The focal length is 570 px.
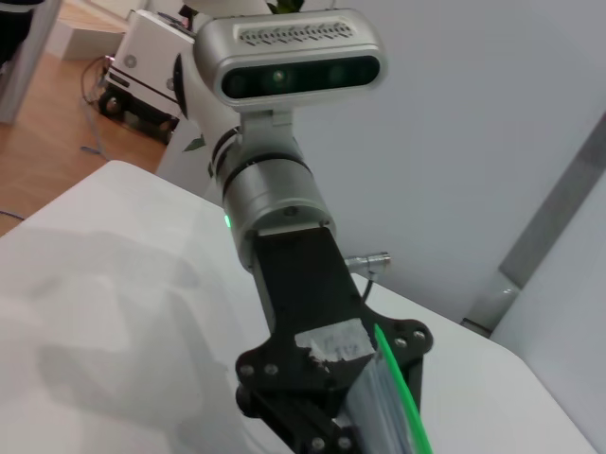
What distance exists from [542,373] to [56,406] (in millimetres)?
573

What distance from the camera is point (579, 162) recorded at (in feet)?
2.580

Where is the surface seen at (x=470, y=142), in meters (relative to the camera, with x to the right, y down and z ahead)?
(0.200, -0.107, 0.718)

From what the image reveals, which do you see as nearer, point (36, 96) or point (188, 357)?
point (188, 357)

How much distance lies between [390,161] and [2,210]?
1835 mm

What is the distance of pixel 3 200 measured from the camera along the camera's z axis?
215.2 cm

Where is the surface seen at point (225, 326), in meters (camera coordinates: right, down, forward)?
(-0.066, 0.078, 0.452)

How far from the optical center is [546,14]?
670 mm

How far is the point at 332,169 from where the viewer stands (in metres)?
0.707

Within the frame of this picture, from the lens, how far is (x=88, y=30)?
4.384m

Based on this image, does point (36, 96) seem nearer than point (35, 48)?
No

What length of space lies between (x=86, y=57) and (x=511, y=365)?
455.3 centimetres

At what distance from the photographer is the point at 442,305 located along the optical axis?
793 mm

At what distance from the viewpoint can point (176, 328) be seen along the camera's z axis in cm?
41.9

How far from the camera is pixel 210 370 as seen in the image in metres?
0.392

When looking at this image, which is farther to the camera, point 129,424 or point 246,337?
point 246,337

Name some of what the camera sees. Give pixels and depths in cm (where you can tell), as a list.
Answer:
- white machine (156, 57): 368.5 cm
- wooden floor (57, 142): 291.6 cm
- zipper strip (403, 396)

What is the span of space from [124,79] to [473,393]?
11.827 ft
